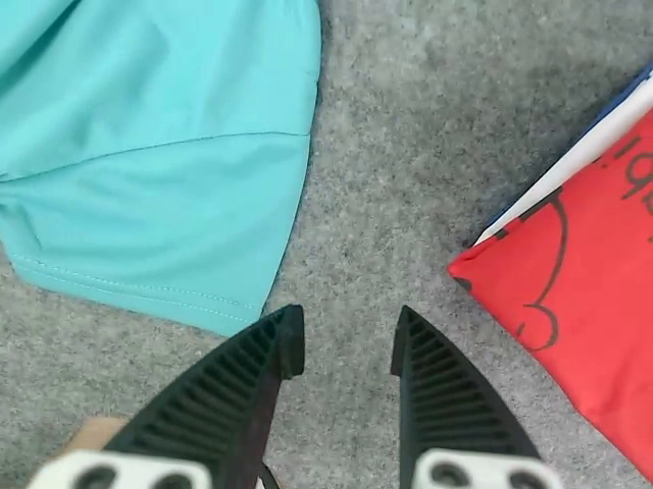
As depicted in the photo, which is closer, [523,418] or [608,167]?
[608,167]

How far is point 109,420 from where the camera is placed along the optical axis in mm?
227

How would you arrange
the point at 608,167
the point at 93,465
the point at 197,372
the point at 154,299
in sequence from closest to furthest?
the point at 93,465 < the point at 197,372 < the point at 608,167 < the point at 154,299

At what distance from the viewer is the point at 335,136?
7.74 inches

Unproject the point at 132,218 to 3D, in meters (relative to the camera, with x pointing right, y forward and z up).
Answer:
(-0.090, 0.202, 0.012)

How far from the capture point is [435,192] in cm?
20.5

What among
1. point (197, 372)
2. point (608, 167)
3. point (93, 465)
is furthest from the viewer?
point (608, 167)

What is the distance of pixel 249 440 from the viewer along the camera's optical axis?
0.089m

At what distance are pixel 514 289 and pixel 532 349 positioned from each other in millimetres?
31

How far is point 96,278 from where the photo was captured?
20.9 centimetres

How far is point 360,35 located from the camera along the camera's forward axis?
0.185 metres

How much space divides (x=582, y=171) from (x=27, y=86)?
219 millimetres

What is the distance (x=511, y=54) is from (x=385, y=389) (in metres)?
0.164

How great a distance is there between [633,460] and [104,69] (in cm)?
27.9

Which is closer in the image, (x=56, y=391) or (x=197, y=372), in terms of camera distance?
(x=197, y=372)

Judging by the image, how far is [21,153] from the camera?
0.192 metres

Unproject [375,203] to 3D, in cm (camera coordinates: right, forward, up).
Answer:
(1.7, 20.6, 1.9)

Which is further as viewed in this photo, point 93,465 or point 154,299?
point 154,299

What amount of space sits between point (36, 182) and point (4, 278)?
1.90 inches

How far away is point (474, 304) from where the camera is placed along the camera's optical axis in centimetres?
22.2

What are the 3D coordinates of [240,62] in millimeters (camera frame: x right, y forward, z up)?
(-39, 186, 74)

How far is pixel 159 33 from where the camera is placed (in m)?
0.181

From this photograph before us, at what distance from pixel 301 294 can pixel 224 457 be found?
0.450 feet
